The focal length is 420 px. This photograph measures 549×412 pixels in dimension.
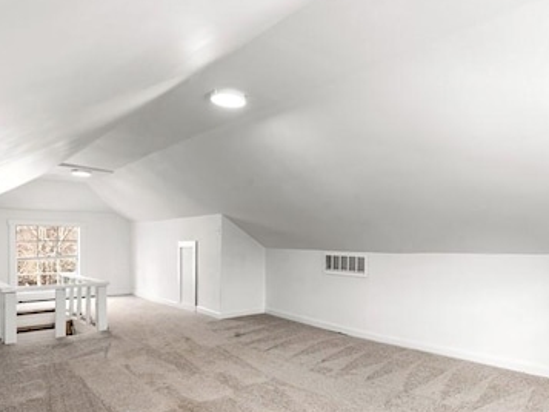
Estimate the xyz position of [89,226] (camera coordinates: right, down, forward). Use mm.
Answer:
(-3722, 484, 9174)

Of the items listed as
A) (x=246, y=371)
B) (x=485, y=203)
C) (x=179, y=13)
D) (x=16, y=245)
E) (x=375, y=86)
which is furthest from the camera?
(x=16, y=245)

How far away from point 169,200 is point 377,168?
4.20m

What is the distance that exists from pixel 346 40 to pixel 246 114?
1.46 m

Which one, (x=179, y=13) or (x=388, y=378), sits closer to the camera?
(x=179, y=13)

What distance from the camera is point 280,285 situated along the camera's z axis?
6515 mm

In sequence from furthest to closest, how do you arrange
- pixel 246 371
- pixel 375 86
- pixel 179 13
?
pixel 246 371, pixel 375 86, pixel 179 13

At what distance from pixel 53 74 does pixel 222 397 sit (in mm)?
2570

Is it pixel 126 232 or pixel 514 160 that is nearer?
pixel 514 160

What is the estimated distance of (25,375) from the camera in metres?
3.90

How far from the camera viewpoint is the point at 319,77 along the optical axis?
266cm

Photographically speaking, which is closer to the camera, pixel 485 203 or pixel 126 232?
pixel 485 203

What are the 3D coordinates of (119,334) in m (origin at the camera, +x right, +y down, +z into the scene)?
(-1.94, 1.67, 5.51)

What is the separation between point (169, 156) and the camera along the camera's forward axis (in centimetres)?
513

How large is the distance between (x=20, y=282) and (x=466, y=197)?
854 centimetres

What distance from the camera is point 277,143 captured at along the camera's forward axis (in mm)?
3820

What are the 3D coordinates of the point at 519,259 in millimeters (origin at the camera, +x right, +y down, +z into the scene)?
(2306, 500, 3635)

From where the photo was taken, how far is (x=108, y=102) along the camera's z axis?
8.01ft

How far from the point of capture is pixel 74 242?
30.1ft

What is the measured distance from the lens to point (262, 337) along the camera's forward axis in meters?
5.11

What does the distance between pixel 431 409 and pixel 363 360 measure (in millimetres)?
1283

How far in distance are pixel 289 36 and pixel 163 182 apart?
437 centimetres

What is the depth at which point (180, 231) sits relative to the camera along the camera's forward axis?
24.9 feet
